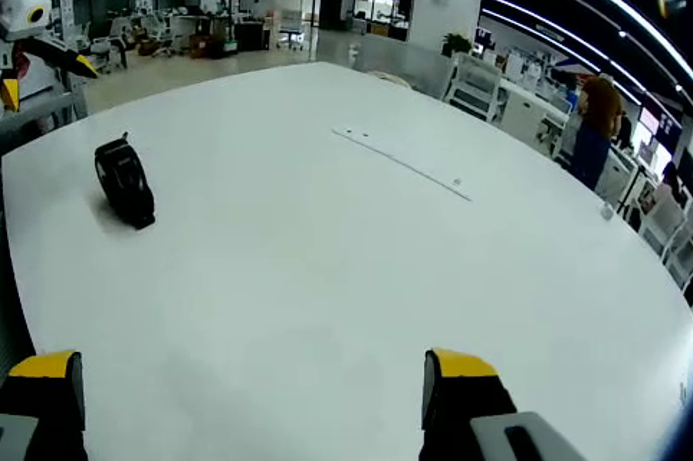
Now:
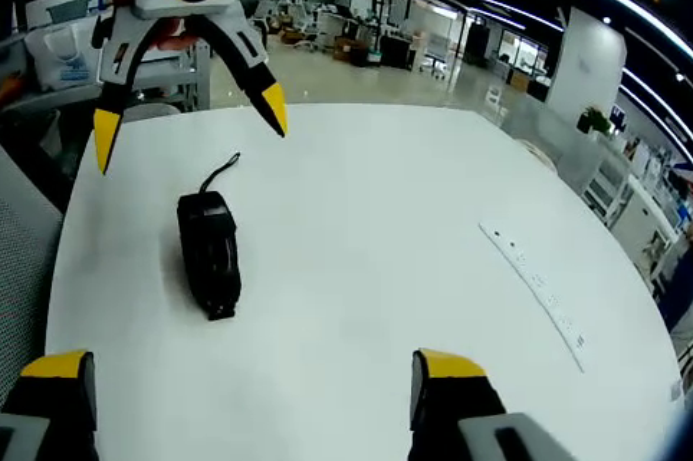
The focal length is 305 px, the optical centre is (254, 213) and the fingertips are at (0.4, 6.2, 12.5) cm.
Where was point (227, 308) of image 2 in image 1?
[149, 217]
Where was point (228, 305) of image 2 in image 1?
[149, 215]
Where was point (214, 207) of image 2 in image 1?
[119, 145]
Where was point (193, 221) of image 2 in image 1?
[107, 156]
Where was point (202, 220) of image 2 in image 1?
[112, 153]
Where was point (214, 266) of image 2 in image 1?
[130, 182]
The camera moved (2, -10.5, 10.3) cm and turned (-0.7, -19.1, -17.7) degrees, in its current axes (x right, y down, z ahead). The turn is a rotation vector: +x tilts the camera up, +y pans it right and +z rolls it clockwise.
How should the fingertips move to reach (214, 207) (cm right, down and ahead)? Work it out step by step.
In image 1: (119, 145)
Lens distortion: too large to triangulate
Depth ≈ 24.6 cm
Right of the camera = (x − centre x) × depth ÷ focal length = (214 − 254) × 24.6 ÷ 305 = -3.2 cm
Down from the camera = (y − centre y) × depth ÷ focal length = (207 − 213) × 24.6 ÷ 305 = -0.5 cm
Offset = (right, down, depth) − fingertips = (-3.2, -0.5, 24.6) − (0.4, 6.2, 12.5) = (-3.6, -6.7, 12.1) cm
Between the fingers? no
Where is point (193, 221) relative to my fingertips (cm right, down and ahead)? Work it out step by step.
In image 1: (107, 156)
Lens distortion: too large to triangulate
Depth ≈ 23.7 cm
Right of the camera = (x − centre x) × depth ÷ focal length = (193 − 254) × 23.7 ÷ 305 = -4.7 cm
Down from the camera = (y − centre y) × depth ÷ focal length = (221 − 213) × 23.7 ÷ 305 = 0.6 cm
Offset = (right, down, depth) − fingertips = (-4.7, 0.6, 23.7) − (0.4, 6.2, 12.5) = (-5.1, -5.6, 11.2) cm
Between the fingers? no
